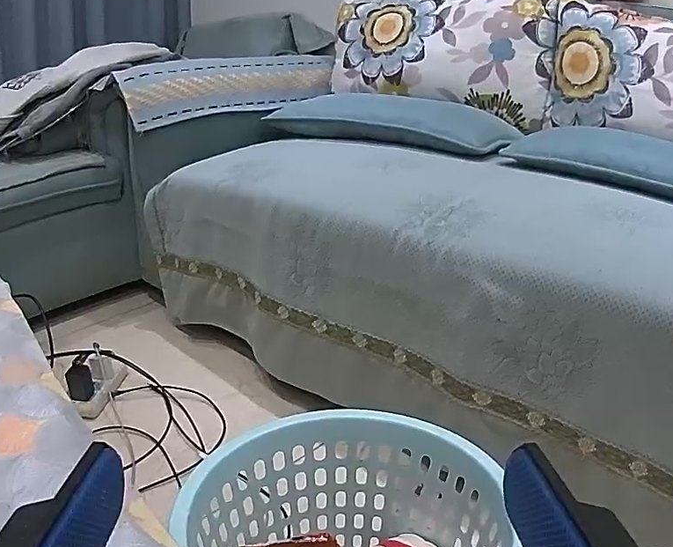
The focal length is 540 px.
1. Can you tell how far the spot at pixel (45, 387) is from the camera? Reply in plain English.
The spot at pixel (45, 387) appears at a camera distance of 0.408 m.
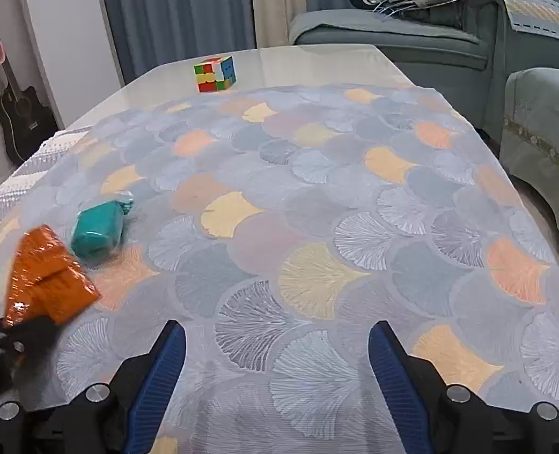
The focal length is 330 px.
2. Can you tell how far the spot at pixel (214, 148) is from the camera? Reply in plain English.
The spot at pixel (214, 148) appears at a camera distance of 0.340 m.
